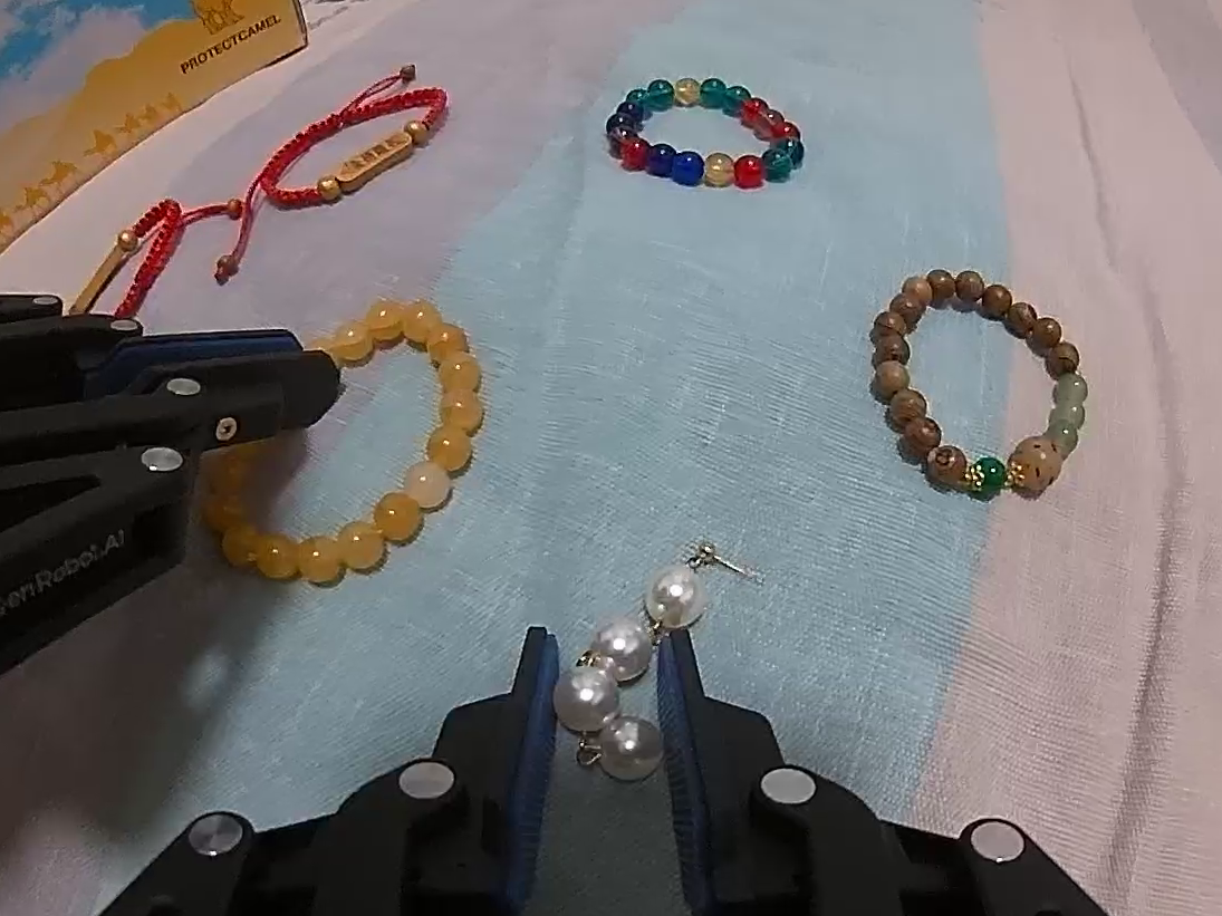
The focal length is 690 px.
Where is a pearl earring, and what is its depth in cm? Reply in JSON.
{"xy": [617, 741], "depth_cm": 11.5}
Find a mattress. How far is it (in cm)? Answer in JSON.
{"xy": [1182, 651], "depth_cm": 11.2}
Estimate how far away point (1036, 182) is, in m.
0.194
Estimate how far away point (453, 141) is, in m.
0.206
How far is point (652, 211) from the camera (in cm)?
18.4
